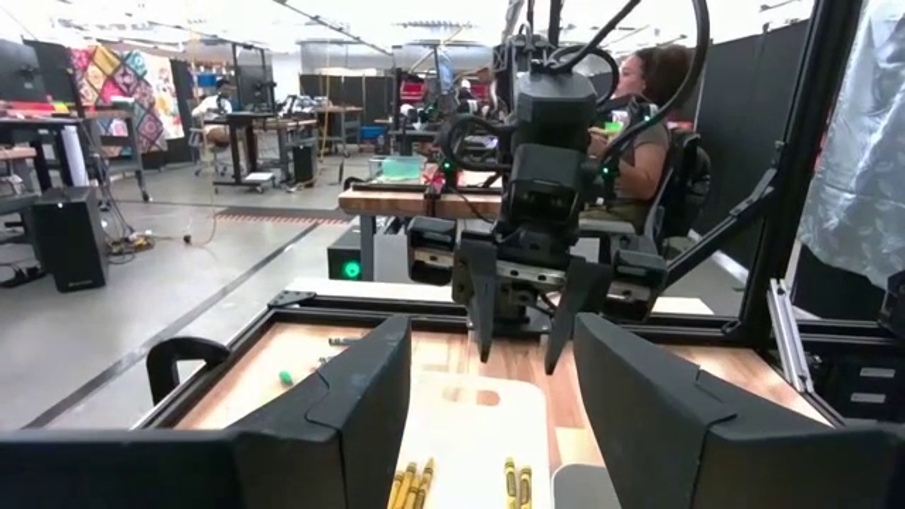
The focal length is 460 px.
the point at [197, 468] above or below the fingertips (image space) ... below
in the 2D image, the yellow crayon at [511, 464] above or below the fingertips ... below
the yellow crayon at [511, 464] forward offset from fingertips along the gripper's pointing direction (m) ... 0.25
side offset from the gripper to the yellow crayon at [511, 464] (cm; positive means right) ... 4
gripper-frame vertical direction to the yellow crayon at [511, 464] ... down
